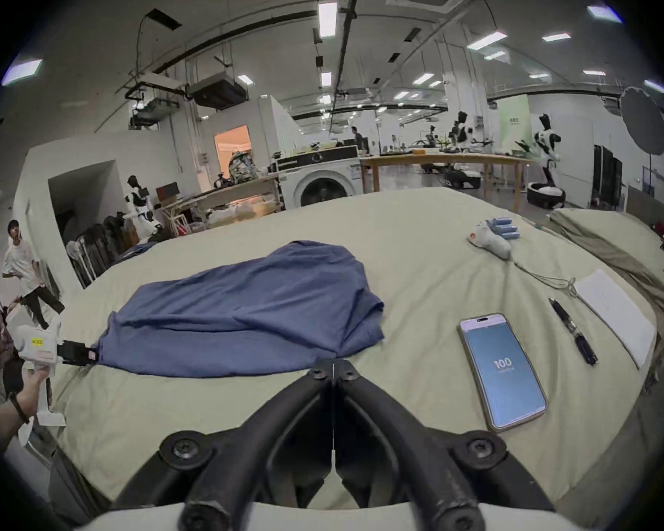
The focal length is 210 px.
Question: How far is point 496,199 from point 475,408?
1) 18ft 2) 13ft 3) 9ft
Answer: 2

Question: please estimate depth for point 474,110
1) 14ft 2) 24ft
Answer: 1

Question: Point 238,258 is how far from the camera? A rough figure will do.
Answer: 2ft.

